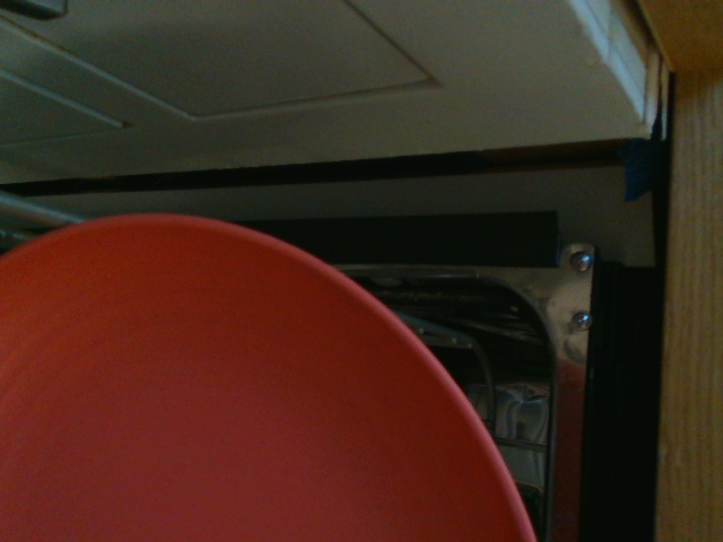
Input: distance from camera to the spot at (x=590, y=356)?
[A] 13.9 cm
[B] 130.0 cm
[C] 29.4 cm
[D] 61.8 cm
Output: [C]
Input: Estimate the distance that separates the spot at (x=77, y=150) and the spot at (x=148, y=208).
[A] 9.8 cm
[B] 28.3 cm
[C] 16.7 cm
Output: [A]
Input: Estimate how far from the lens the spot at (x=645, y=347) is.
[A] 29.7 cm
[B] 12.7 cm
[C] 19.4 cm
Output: [A]
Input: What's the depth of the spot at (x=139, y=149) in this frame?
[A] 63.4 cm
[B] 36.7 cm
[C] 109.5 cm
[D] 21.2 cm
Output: [B]
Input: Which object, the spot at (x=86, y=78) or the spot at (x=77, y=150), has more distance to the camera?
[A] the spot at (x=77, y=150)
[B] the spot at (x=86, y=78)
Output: [A]
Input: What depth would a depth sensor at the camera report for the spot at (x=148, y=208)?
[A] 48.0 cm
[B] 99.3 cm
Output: [A]
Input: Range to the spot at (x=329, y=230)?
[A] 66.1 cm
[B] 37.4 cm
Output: [B]
